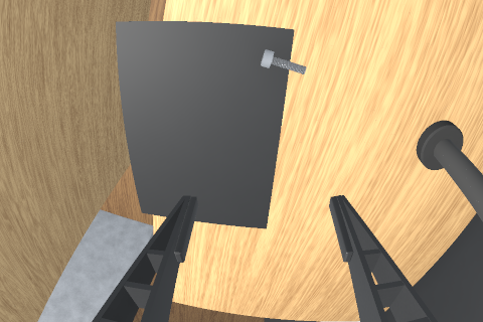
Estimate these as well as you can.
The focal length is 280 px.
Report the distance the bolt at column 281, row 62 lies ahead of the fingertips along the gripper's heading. approximately 28cm
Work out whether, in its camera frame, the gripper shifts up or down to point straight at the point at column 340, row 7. up
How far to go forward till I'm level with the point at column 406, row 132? approximately 29cm
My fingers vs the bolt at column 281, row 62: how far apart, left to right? 2cm right
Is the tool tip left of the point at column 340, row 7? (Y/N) Y
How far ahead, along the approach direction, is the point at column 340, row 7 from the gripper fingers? approximately 29cm
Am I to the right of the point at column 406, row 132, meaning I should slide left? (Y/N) N
